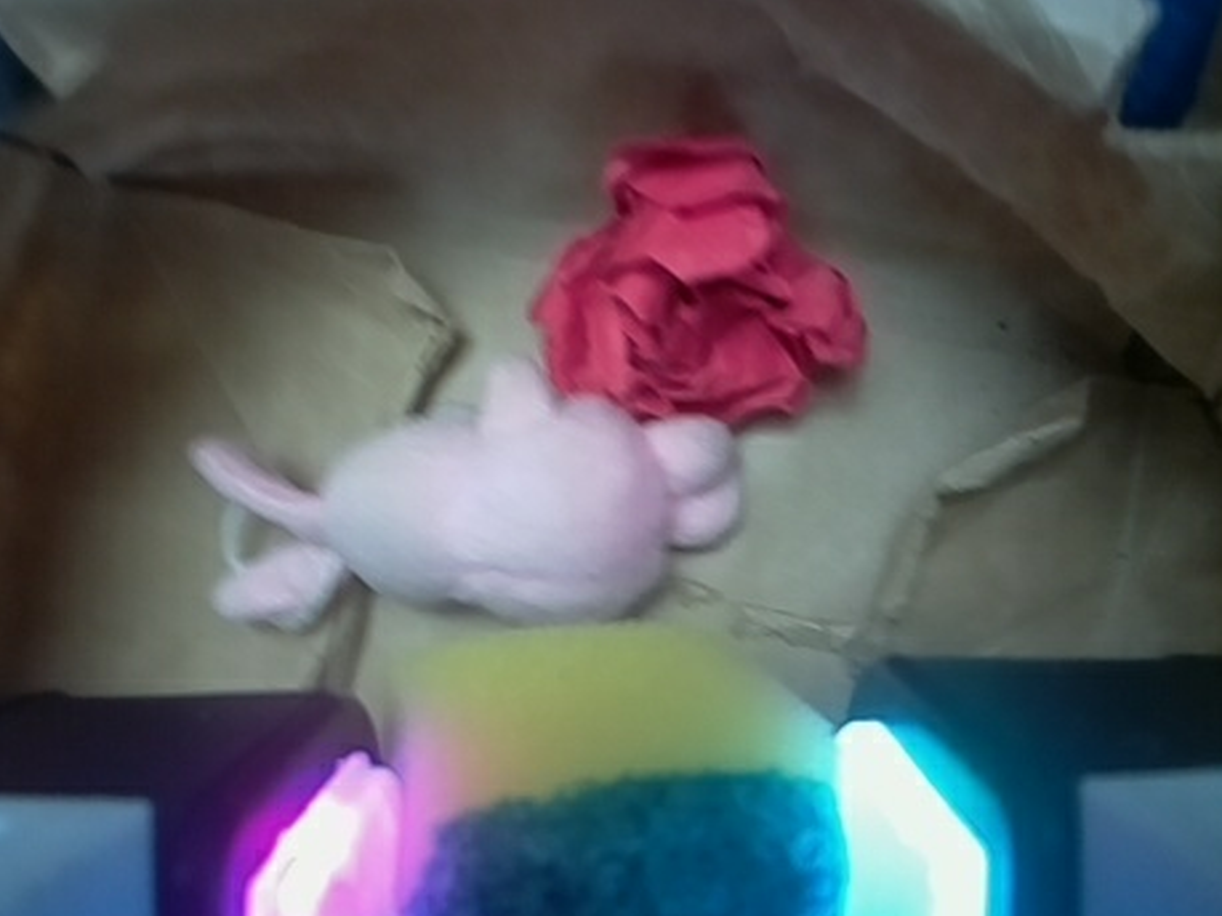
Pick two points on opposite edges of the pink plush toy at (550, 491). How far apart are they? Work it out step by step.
Real span ≈ 9.8 cm
Edges: (231, 498), (739, 488)
Apparent span = √((739 - 231)² + (498 - 488)²) = 508 px
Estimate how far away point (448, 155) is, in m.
0.19
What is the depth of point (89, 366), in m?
0.20
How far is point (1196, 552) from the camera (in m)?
0.17
